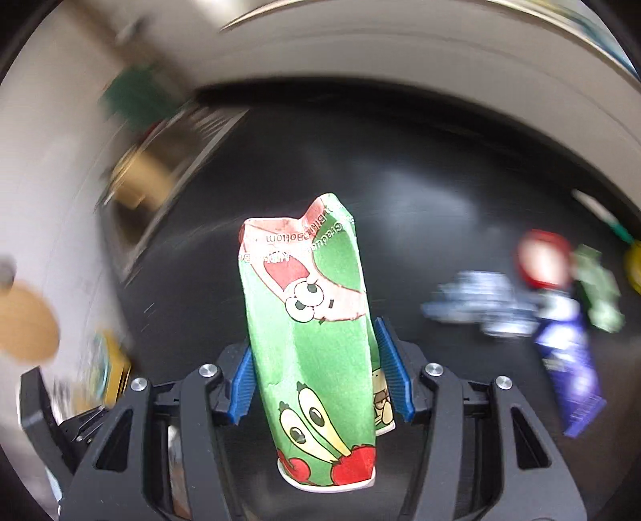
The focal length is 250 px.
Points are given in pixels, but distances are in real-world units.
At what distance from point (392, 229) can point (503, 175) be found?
0.130 metres

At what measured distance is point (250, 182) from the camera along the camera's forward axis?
0.310 meters

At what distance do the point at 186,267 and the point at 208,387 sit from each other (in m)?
0.288

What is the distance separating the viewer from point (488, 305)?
0.530ft

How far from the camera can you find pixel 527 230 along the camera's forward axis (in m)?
0.160

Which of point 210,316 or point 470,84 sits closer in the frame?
point 470,84

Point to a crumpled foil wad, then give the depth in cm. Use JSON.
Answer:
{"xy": [480, 309], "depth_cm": 16.4}

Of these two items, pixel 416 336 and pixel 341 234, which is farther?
pixel 416 336

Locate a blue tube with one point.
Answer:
[568,365]

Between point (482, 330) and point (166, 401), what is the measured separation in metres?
0.203

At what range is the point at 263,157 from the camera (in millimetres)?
317

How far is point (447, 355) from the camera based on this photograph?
165mm

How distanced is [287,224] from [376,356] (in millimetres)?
74

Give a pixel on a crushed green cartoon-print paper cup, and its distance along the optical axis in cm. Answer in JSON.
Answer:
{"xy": [313, 341], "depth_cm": 9.5}

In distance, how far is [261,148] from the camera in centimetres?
32.7

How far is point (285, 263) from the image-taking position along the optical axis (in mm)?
106

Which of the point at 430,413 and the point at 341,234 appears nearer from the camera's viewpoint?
the point at 430,413

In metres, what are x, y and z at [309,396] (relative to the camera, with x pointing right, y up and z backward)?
(-0.005, -0.053, -0.089)

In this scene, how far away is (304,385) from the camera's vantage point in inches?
3.56

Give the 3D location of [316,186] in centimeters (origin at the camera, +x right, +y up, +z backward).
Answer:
(-0.6, 8.5, -26.2)

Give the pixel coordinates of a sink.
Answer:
(168, 176)

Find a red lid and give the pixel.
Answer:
[544, 261]
